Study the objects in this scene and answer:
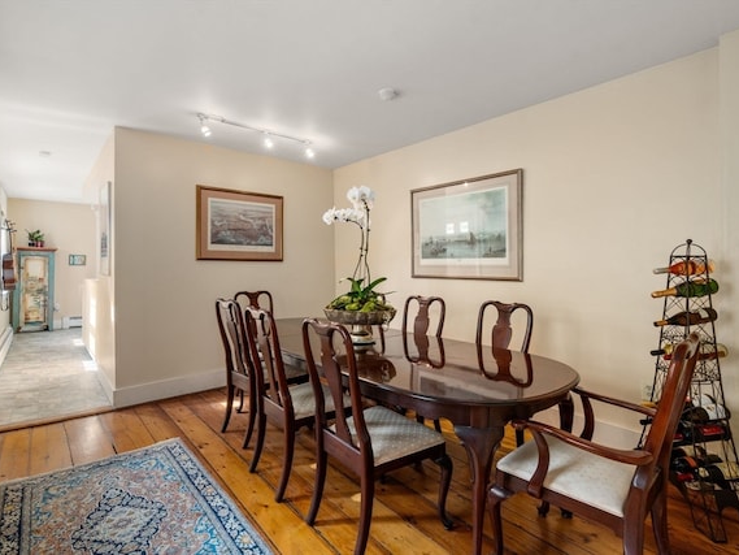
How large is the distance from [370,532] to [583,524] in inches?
40.4

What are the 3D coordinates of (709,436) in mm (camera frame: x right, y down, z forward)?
(1698, 792, 2020)

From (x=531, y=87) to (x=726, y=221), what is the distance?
4.67 ft

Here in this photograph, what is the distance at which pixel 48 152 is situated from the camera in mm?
4198

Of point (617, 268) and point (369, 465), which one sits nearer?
point (369, 465)

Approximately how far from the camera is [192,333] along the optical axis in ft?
12.7

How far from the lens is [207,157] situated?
12.9ft

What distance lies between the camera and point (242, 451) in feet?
8.64

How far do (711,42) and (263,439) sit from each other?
3397 millimetres

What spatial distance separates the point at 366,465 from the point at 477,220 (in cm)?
241

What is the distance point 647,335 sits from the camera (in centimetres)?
254

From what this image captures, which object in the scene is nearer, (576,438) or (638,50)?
(576,438)

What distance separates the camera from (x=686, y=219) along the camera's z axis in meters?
2.40

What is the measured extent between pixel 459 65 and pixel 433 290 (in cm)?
198

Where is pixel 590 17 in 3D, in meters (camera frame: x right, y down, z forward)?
(1.10, -1.29, 2.00)

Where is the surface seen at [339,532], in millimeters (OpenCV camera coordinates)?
(-141, 1186, 1845)

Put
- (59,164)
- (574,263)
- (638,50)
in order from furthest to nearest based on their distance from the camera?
(59,164) > (574,263) > (638,50)

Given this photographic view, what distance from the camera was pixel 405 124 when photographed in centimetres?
345

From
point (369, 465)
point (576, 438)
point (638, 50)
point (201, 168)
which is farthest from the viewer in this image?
point (201, 168)

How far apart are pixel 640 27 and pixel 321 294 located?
3.75 metres

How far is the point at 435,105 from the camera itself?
3.07m

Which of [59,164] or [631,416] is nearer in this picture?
[631,416]

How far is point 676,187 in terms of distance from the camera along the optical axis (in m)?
2.43
